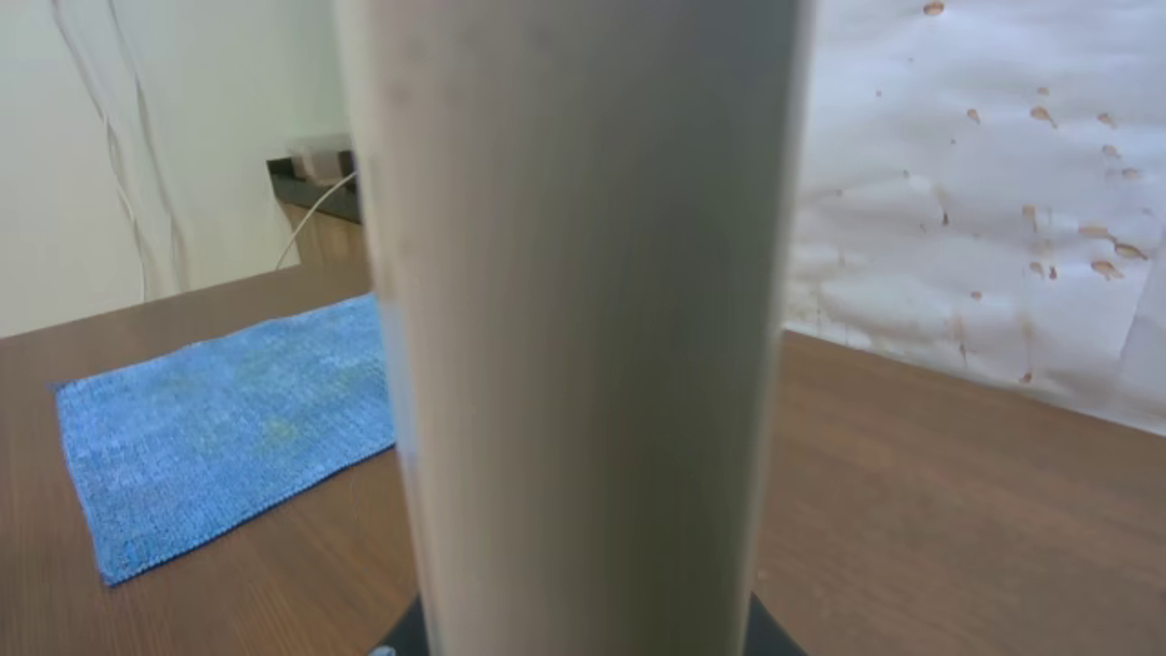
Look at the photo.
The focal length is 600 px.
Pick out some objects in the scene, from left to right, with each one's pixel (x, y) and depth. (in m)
1. blue cloth: [166, 456]; 0.387 m
2. white paper sheet: [982, 194]; 0.380 m

